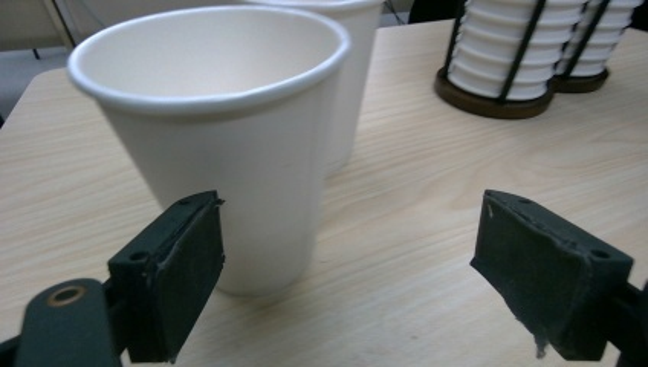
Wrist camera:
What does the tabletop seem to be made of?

The tabletop seems to be made of light wood or a wood-look laminate.

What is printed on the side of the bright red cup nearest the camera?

The cup nearest the camera is white, not red, and no print is visible on it.

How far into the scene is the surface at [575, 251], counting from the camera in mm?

67

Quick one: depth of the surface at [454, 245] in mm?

182

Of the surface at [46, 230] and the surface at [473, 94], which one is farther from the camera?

surface at [473, 94]

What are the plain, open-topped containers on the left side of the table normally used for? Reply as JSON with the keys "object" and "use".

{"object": "cup", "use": "holding drinks"}

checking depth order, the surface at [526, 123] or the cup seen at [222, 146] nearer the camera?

cup seen at [222, 146]

